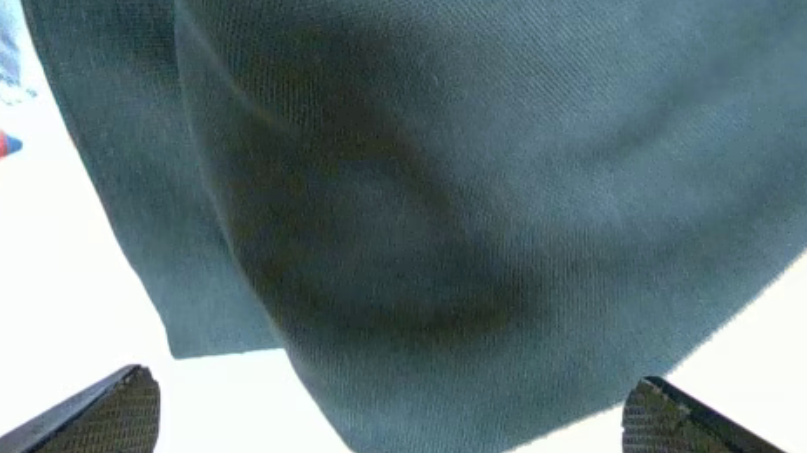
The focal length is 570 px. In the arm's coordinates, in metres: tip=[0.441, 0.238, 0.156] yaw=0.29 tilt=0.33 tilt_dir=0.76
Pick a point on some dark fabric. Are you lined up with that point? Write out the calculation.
Dark fabric: at (481, 117)
Going straight down, the gripper lands at: (330, 268)
Error right in the picture: about 0.034 m
Error up in the picture: about 0.039 m
Picture right, in the arm's axes = (cos(yaw), sin(yaw)) = (cos(0.29), sin(0.29)) = (0.958, 0.286)
Picture up, in the arm's axes = (-sin(yaw), cos(yaw)) = (-0.286, 0.958)
Move = error right * picture right + error up * picture up = 0.034 * (0.958, 0.286) + 0.039 * (-0.286, 0.958) = (0.021, 0.047) m
Target = tip + move = (0.441, 0.238) + (0.021, 0.047) = (0.462, 0.285) m
Length of the move = sqrt(0.021^2 + 0.047^2) = 0.051 m
Lined up (within 0.02 m)? 0.051 >= 0.02, so no
